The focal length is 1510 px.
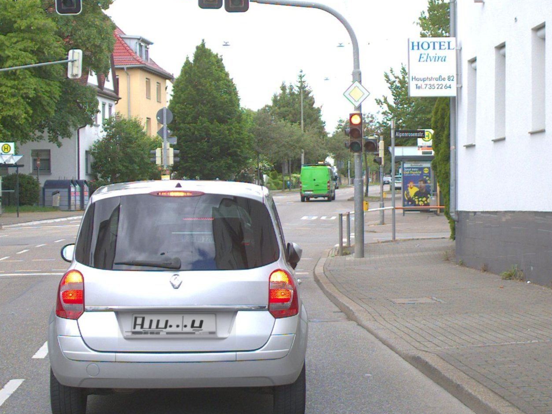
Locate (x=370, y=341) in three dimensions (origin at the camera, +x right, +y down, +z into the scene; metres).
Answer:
(0.95, 1.34, 15.13)

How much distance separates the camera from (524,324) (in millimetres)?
15627

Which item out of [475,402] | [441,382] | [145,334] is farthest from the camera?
[441,382]

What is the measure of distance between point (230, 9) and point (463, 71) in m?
6.88

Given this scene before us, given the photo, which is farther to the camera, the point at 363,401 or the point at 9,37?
the point at 9,37

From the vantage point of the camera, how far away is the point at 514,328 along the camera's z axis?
15201mm

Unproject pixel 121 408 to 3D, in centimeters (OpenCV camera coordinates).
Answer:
(-97, 126, 944)

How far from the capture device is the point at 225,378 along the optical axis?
9.08m

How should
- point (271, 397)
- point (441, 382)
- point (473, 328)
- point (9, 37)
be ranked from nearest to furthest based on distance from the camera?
point (271, 397) < point (441, 382) < point (473, 328) < point (9, 37)

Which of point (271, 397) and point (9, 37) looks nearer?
point (271, 397)

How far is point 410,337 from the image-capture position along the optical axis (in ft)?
48.8

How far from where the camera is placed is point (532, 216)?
2127 cm

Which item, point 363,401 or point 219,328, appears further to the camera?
point 363,401

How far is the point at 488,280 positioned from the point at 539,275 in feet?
3.37

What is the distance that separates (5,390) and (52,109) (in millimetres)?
64378

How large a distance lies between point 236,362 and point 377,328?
23.8 ft

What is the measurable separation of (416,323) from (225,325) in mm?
7419

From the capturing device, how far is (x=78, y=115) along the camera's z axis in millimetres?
78400

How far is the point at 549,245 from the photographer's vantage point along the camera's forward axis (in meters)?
20.5

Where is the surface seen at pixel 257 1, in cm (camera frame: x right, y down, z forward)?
(-38, -418, 3085)

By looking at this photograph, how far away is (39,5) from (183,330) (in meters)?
65.8

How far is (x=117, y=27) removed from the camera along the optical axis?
7895cm

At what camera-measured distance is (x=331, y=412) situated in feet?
34.1
